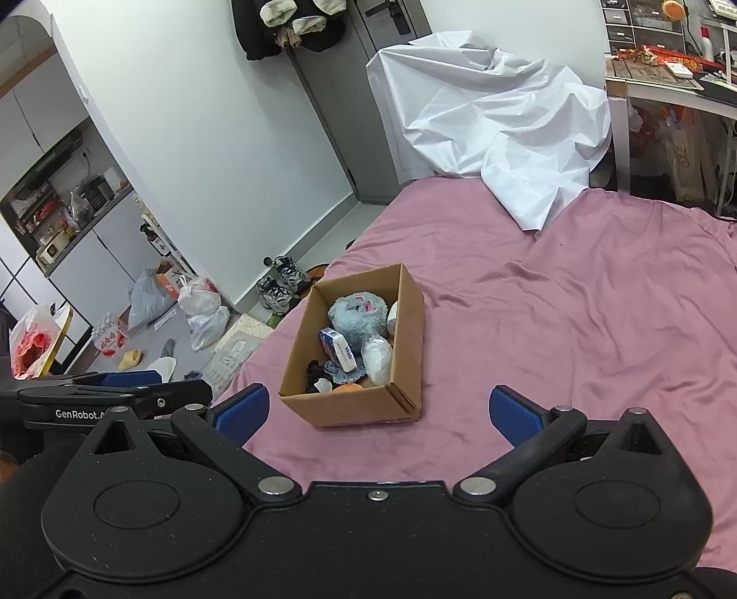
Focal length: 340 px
In the actual world, point x=269, y=457 is how far from point x=167, y=85? (in cm) Leave out the unit.
=> 142.0
Which object, point x=437, y=438 or point x=269, y=457, has more distance to the camera?
=> point x=269, y=457
What depth would a depth sensor at the camera report for point x=167, y=85? (in cm) Leave out the unit.
=> 99.5
Say which is nearer to the lens: point x=524, y=225 or point x=101, y=255.
=> point x=524, y=225
